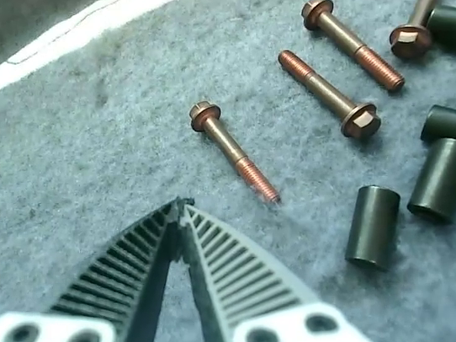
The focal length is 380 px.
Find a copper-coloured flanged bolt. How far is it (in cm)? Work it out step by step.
Location: (205, 113)
Edges: (194, 106), (273, 186)
Size in the image = sqrt((273 - 194)**2 + (186 - 106)**2) = 112 px
Real size ~ 6.7 cm
Distance = focal length * real size / size in the image = 380 * 6.7 / 112 = 22.7 cm
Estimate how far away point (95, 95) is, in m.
0.292
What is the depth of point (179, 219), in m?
0.117
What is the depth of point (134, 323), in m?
0.078
